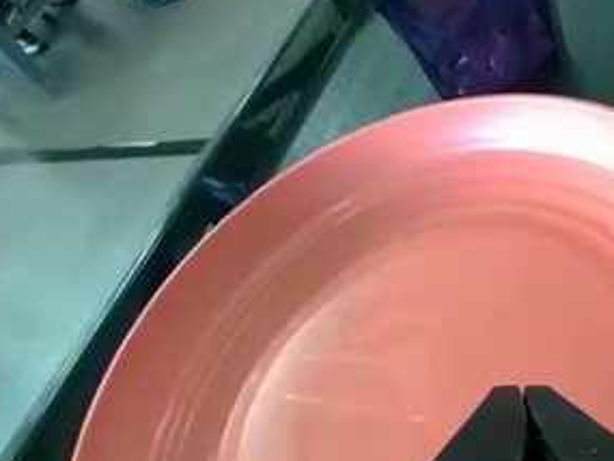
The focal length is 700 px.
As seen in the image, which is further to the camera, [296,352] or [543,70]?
[543,70]

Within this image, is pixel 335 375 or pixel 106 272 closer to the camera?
pixel 335 375

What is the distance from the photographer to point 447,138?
28.0 centimetres

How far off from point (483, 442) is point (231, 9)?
311.4 centimetres

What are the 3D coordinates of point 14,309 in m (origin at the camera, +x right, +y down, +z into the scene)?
(-0.883, 0.254, 2.392)

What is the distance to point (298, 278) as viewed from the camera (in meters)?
0.299

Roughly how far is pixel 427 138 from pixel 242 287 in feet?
0.320

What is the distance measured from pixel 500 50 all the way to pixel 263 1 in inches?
109.17

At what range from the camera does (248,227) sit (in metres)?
0.309

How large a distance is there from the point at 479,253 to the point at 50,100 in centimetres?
339.2

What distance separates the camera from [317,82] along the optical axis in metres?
0.426

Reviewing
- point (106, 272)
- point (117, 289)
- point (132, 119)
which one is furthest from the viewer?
point (132, 119)

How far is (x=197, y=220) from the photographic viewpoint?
38.4cm

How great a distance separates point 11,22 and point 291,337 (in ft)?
11.926

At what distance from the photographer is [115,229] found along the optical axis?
7.793 ft

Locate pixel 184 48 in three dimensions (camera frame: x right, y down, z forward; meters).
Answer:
(-0.460, -0.714, 3.025)

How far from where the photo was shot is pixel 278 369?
279 mm

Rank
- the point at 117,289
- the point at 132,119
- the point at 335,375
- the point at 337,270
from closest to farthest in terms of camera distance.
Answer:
the point at 335,375 → the point at 337,270 → the point at 117,289 → the point at 132,119

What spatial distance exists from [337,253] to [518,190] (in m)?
0.081

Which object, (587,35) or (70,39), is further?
(70,39)

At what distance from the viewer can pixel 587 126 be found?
9.02 inches

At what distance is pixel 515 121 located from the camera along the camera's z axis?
0.836 ft

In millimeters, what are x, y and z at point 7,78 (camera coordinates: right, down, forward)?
(-1415, -724, 3889)
